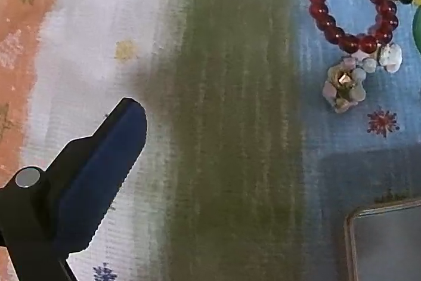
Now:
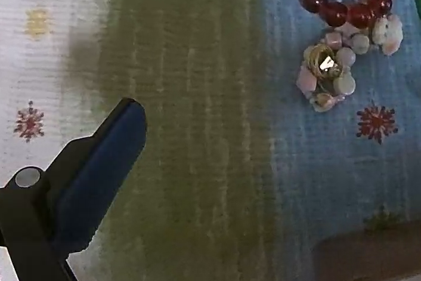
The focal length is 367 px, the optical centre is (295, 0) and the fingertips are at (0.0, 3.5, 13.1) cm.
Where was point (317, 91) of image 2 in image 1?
[337, 97]
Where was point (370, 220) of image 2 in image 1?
[380, 199]
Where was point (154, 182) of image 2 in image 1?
[213, 164]
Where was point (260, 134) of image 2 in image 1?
[295, 128]
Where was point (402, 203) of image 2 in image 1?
[406, 186]
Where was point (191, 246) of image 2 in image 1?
[238, 212]
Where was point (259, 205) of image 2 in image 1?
[292, 182]
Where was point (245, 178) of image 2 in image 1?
[283, 161]
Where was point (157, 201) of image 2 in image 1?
[214, 177]
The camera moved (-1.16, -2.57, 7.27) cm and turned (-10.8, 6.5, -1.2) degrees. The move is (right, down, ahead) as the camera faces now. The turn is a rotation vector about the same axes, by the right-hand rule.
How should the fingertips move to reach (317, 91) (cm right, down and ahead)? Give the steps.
Match in image 1: (337, 97)
Lens distortion: small
Corrected for the turn = (337, 97) rotated by (10.8, -6.5, 1.2) degrees = (293, 26)
Disparity in y = 26 - 91 = -65 px
Pixels from centre = 26 - 0 = 26 px
Depth = (focal length × move down - pixels from centre × move ahead) / disparity = (367 × (-2.57) - 26 × 7.27) / (-65) = (-943.19 - 189.02) / (-65) = -1132.21 / (-65) = 17.4 cm
Right of the camera = (x - centre x) × depth / focal length = (317 - 295) × 17.4 / 367 = 1.0 cm
Down from the camera = (y - centre y) × depth / focal length = (91 - 0) × 17.4 / 367 = 4.3 cm
Offset = (right, down, depth) - fingertips = (1.0, 4.3, 17.4) - (0.0, 3.5, 13.1) = (1.0, 0.8, 4.3) cm
Between the fingers? no
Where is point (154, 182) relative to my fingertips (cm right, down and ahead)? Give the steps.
Match in image 1: (213, 164)
Lens distortion: too large to triangulate
Estimated depth ≈ 15.2 cm
Right of the camera ≈ -6.8 cm
Down from the camera ≈ 8.8 cm
Offset = (right, down, depth) - fingertips = (-6.8, 8.8, 15.2) - (0.0, 3.5, 13.1) = (-6.8, 5.3, 2.1) cm
Between the fingers? no
